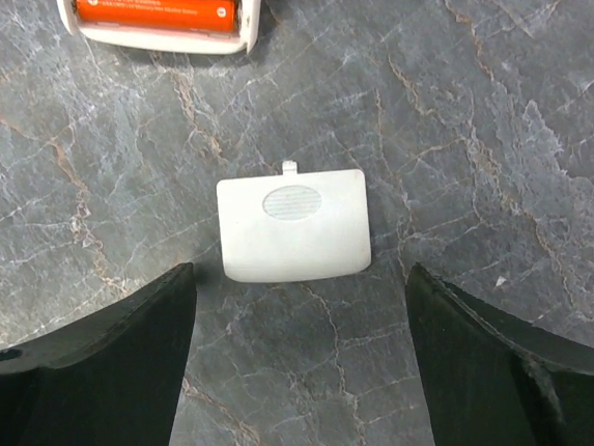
Operator: Could you check which is nearer to the camera, the point at (x=385, y=91) or the point at (x=84, y=362)?
[1] the point at (x=385, y=91) [2] the point at (x=84, y=362)
Robot: 2
Operator: depth from camera for the point at (x=447, y=211)
[1] 15.2 cm [2] 9.2 cm
Robot: 1
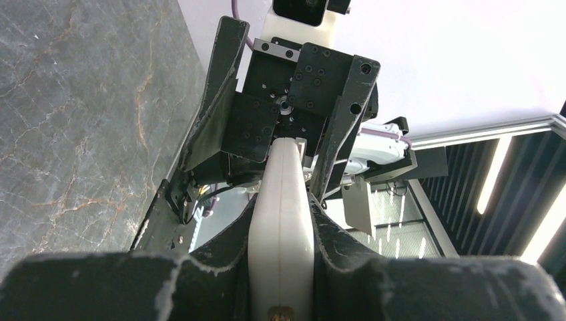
Operator: Could you check which is nearer to the camera, the point at (x=318, y=43) or the point at (x=510, y=146)?
[1] the point at (x=318, y=43) [2] the point at (x=510, y=146)
Robot: 1
Operator: depth from camera for the point at (x=233, y=135)
[1] 23.2 cm [2] 42.4 cm [3] 12.7 cm [4] 77.4 cm
Robot: 1
